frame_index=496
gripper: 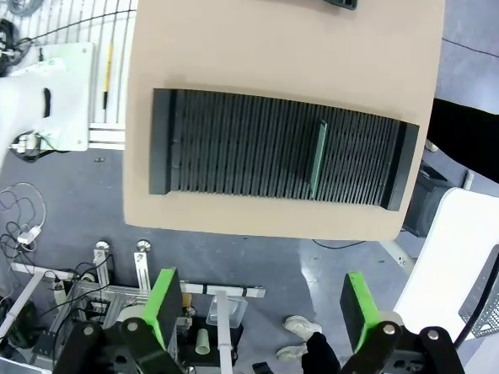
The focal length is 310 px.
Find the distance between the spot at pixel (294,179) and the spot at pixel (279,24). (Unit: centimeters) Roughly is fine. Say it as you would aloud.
twenty-eight centimetres
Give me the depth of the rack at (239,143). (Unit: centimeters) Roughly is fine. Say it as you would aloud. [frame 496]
fifty-one centimetres
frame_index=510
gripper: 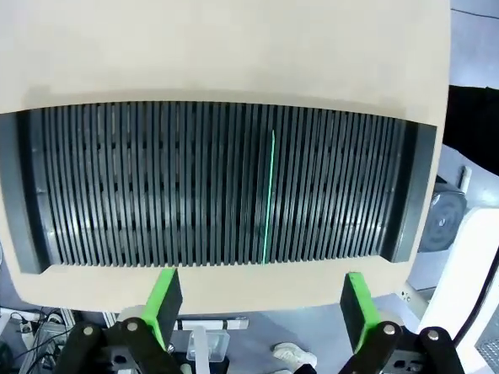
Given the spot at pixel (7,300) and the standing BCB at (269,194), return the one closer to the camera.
the standing BCB at (269,194)
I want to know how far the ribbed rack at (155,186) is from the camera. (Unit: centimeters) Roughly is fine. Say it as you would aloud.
thirty centimetres
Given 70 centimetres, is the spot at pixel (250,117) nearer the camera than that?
yes
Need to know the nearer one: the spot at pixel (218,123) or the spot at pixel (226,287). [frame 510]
the spot at pixel (218,123)
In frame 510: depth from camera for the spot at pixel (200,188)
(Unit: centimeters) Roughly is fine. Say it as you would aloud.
thirty-one centimetres
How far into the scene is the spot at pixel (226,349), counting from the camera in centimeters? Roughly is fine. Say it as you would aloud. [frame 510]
one hundred fifty-one centimetres
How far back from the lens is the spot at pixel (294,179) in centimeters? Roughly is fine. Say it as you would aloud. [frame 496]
fifty-five centimetres
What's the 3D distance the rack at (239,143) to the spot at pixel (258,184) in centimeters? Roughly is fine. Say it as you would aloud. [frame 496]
eight centimetres
